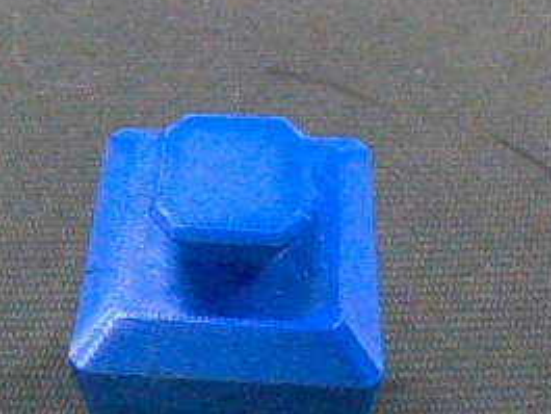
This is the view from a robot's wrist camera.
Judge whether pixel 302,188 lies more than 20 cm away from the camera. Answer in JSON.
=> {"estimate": false}
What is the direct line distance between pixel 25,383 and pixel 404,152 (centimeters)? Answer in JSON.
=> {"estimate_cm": 11.8}
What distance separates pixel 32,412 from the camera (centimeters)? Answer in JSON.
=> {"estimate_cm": 18.3}
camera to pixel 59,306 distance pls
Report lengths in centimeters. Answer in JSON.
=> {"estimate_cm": 20.1}
